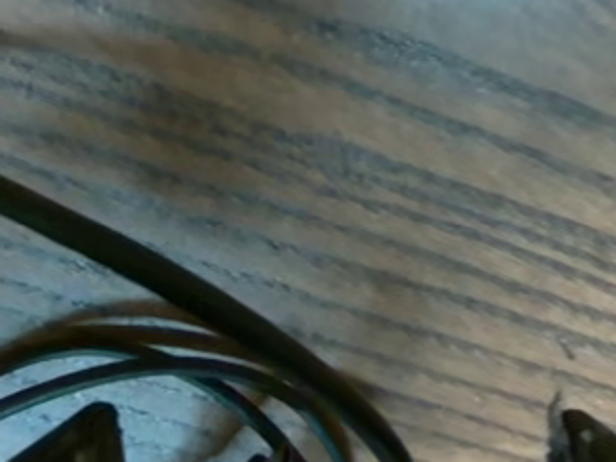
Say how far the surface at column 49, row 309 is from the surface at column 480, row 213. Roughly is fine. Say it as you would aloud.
eight centimetres

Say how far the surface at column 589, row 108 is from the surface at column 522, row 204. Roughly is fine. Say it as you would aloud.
two centimetres

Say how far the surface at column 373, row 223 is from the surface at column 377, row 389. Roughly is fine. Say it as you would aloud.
four centimetres

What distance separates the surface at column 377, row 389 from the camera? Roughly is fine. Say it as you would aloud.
fourteen centimetres

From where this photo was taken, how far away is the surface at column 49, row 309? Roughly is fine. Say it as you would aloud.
thirteen centimetres

